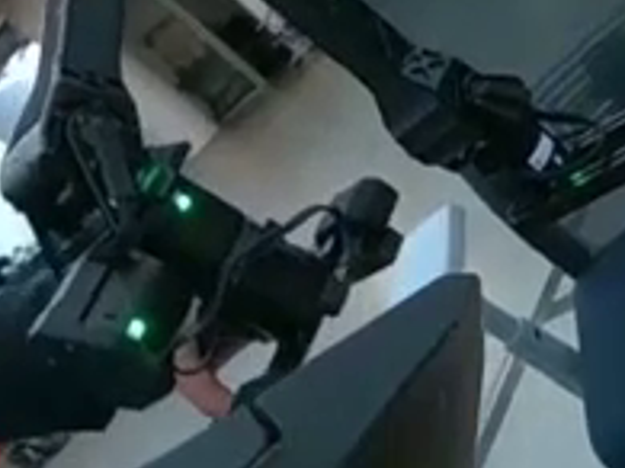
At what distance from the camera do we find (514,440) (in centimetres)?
242.8

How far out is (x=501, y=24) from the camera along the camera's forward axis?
4.370ft

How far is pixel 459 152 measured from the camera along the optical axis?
33.11 inches

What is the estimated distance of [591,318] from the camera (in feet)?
4.260

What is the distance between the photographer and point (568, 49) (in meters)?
1.318

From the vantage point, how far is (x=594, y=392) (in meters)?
1.167
